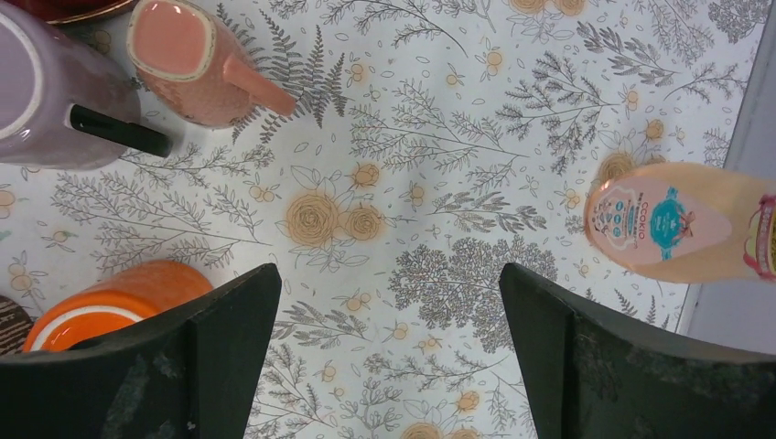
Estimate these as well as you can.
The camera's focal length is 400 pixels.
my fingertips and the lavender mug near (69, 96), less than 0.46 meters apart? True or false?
true
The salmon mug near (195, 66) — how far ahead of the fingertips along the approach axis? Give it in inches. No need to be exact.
About 5 inches, forward only.
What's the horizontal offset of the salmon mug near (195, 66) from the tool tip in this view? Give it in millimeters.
For the salmon mug near (195, 66): 105 millimeters to the left.
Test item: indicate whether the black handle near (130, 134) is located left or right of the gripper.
The black handle near (130, 134)? left.
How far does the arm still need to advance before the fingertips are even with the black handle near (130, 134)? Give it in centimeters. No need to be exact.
About 11 centimeters along the axis.
